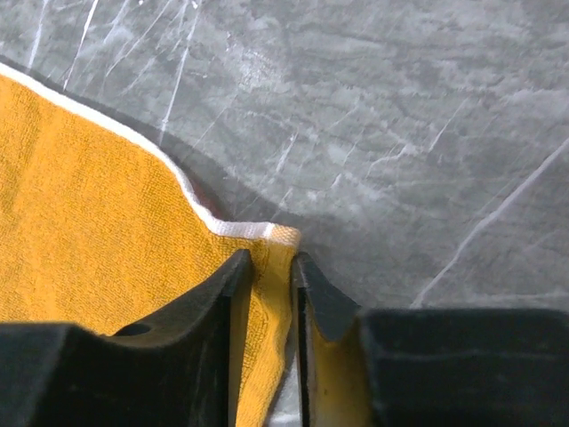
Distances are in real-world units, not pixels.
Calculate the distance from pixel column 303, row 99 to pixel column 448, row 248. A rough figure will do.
8 cm
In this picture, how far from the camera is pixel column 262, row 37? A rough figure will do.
16 cm
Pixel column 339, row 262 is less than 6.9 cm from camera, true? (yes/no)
No
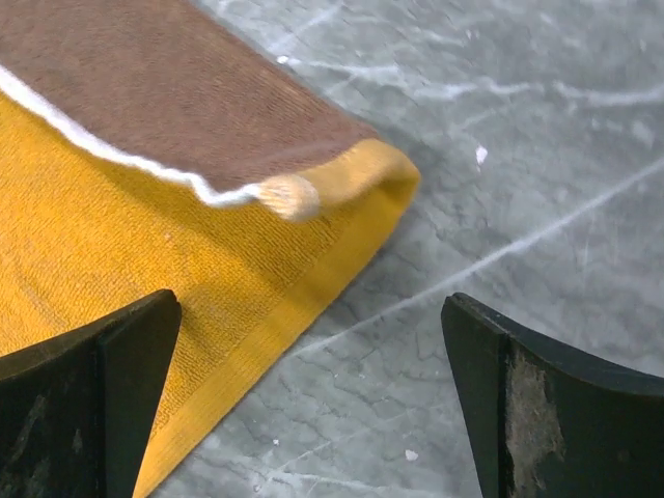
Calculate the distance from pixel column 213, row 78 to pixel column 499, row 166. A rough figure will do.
10 cm
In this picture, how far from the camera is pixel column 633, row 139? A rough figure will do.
15 cm
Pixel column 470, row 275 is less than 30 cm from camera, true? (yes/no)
Yes
